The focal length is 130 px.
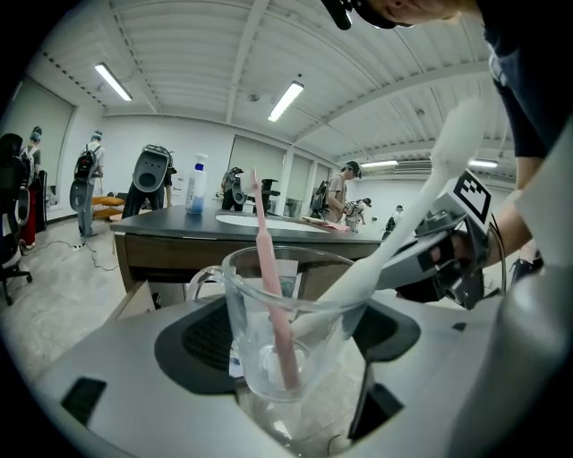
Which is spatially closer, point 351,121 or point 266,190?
point 266,190

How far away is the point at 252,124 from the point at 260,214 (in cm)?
406.6

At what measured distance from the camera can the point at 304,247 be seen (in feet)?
0.969

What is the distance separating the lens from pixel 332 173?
470.4 cm

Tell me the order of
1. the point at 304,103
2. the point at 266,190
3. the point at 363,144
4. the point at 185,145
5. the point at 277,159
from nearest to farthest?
the point at 266,190 → the point at 304,103 → the point at 185,145 → the point at 363,144 → the point at 277,159

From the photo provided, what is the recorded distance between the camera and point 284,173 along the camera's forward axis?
3.982 meters

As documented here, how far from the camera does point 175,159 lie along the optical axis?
2.489 m

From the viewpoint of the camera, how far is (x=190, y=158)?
2.673m

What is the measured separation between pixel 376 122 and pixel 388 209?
3023 mm

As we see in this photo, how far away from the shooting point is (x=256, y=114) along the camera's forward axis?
8.581 feet

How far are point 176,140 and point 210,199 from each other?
70.01 inches

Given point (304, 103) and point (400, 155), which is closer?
point (304, 103)

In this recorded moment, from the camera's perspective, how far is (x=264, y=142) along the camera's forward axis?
3.509 m

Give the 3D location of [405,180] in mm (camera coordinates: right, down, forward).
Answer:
(3770, -1556, 3465)

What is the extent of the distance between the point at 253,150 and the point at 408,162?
176.94 inches

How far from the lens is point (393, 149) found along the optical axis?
262.5 centimetres

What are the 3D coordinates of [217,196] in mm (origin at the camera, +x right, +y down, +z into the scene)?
(-1771, -781, 3057)
